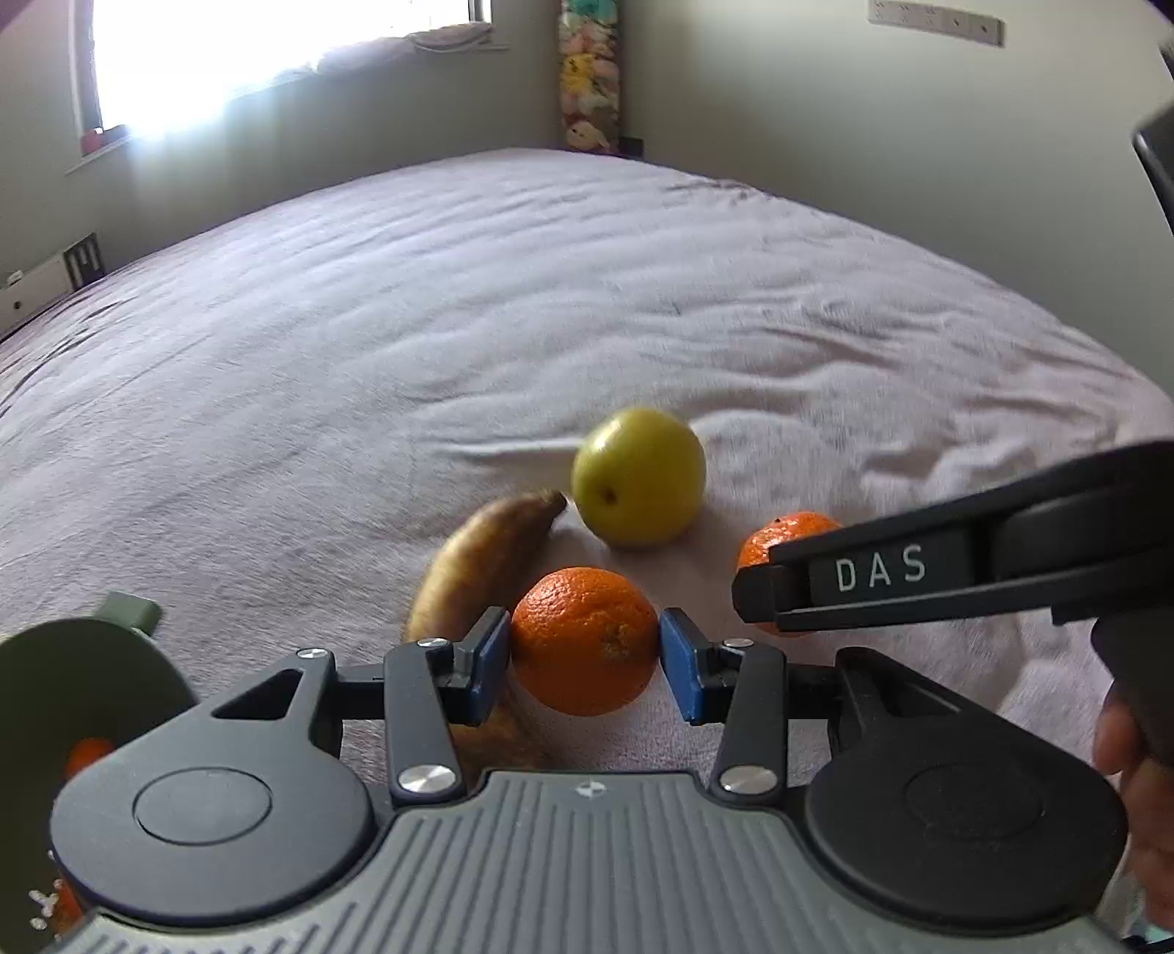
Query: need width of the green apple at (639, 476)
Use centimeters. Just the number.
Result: 6.0
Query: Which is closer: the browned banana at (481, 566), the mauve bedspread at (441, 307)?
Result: browned banana
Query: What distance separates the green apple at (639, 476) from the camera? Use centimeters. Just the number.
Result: 22.6
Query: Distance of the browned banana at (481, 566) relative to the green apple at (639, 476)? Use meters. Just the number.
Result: 0.074
